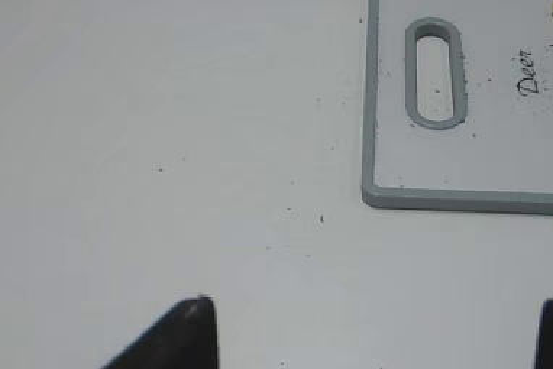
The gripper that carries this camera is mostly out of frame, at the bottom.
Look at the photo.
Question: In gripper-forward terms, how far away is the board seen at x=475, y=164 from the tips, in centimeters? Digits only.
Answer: 31.1

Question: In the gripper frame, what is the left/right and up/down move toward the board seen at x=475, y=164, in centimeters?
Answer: right 6.6; down 8.2

